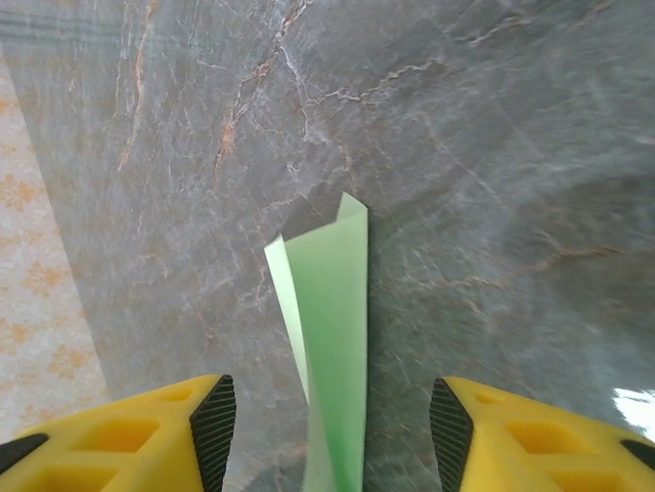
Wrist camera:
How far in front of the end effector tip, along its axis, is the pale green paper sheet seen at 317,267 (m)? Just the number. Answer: 0.087
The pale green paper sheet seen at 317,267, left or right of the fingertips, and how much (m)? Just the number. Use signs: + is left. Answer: 0.007
